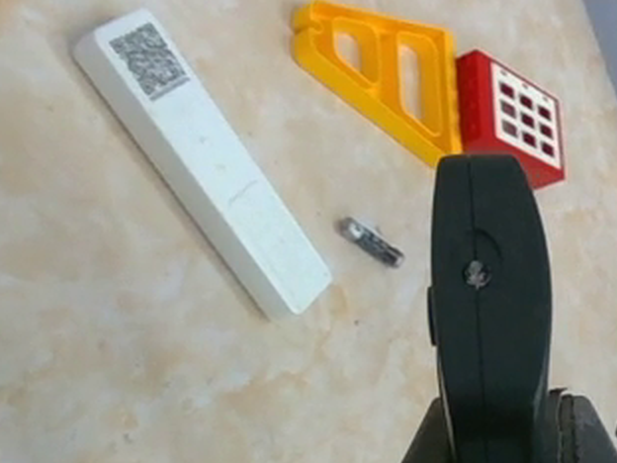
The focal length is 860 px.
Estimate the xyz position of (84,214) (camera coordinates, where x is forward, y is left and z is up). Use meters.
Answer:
(0.384, 0.089, 0.006)

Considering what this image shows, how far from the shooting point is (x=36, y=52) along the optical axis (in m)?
0.39

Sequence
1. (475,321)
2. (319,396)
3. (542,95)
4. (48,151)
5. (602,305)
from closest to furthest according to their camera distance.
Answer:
(475,321), (48,151), (319,396), (542,95), (602,305)

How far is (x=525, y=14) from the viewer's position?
68.4cm

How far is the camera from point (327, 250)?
469 mm

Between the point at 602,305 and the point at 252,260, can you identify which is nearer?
the point at 252,260

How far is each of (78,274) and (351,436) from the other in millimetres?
158

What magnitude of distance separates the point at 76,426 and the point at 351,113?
0.24m

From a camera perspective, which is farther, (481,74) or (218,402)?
(481,74)

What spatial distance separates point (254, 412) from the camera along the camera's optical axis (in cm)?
41.0

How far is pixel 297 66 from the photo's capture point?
493 mm

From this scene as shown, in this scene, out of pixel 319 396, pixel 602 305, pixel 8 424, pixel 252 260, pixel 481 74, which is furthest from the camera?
pixel 602 305

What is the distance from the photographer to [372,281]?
48.5 centimetres

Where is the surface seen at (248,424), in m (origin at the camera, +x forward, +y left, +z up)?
(0.406, 0.026, -0.089)

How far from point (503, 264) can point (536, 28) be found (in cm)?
63.7

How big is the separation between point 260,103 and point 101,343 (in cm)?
15.6

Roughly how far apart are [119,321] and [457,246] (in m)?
0.30

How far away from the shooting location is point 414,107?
550 mm

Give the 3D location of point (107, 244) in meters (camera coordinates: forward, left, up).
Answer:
(0.387, 0.080, -0.006)

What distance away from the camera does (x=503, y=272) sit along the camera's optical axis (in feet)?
0.33

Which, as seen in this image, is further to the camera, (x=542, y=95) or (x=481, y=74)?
(x=542, y=95)

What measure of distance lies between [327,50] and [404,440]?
0.718ft

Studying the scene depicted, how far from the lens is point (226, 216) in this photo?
0.41 metres
